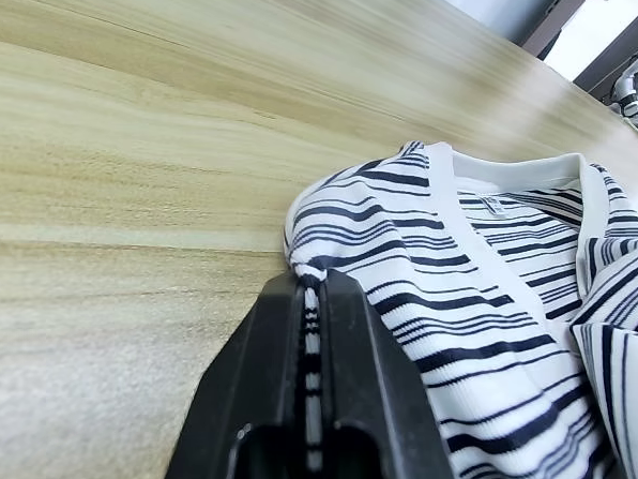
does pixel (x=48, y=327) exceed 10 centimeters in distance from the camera no
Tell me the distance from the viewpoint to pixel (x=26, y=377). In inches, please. 2.5 inches
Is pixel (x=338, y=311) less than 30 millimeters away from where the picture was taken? no
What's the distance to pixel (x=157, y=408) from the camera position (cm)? 7.1 centimeters
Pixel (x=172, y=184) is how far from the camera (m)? 0.111 meters
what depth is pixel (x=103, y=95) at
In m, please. 0.123 meters
